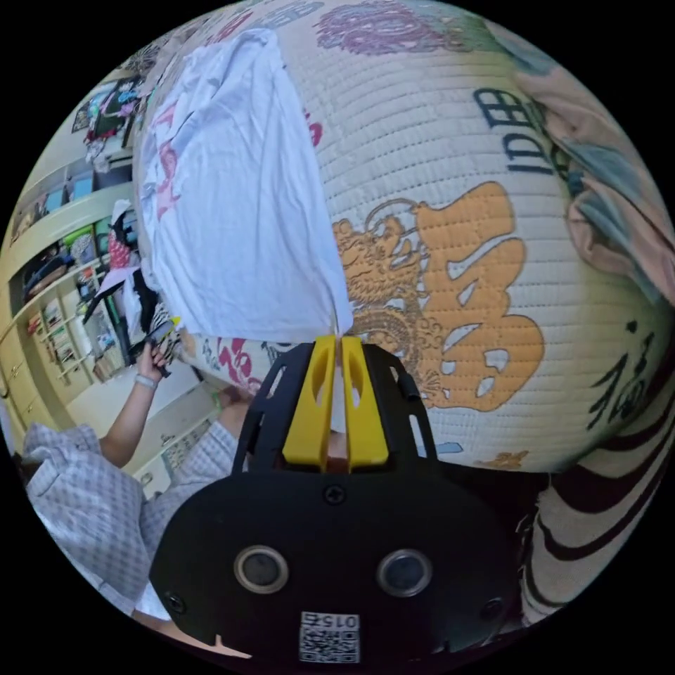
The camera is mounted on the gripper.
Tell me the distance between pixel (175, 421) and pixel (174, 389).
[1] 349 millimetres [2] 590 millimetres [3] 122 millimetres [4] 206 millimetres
[2]

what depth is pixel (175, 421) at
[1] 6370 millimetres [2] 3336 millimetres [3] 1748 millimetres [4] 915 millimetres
[3]

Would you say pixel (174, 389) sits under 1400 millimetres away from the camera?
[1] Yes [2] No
[2]

